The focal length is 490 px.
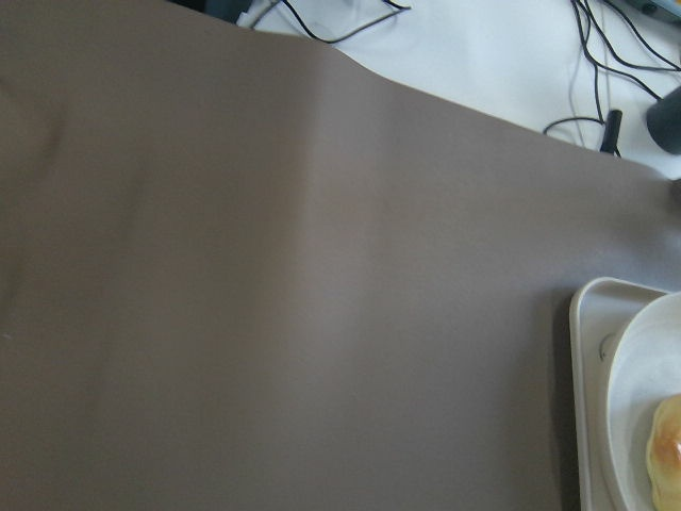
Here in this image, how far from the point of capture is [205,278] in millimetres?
253

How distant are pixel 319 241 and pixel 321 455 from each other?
0.372 feet

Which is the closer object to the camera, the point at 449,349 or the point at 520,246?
the point at 449,349

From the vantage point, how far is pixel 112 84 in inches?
10.53

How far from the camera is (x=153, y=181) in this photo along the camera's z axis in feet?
0.851

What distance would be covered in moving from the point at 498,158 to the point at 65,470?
31.1 centimetres

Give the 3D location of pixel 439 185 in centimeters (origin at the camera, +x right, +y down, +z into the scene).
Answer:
(6.4, -4.7, 32.2)

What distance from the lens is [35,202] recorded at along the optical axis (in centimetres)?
23.6

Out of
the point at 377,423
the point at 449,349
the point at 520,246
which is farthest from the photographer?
the point at 520,246

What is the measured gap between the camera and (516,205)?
1.113 ft

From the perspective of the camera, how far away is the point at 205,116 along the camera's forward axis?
11.08 inches

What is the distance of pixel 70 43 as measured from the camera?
0.268m

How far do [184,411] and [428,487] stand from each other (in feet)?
0.428

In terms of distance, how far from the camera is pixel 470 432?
27.6 cm

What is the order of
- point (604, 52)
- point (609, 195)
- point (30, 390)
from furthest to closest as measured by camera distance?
point (604, 52) → point (609, 195) → point (30, 390)

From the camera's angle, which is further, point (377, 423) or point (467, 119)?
point (467, 119)

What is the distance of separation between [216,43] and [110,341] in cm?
18.5

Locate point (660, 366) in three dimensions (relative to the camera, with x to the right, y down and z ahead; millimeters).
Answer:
(215, 73, 331)

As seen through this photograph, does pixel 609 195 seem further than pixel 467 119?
Yes

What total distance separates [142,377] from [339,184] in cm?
15.1

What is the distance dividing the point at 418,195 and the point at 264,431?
168 mm

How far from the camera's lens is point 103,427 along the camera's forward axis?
0.714ft

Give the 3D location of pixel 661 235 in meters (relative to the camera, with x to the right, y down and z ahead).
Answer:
(0.248, -0.018, 0.382)
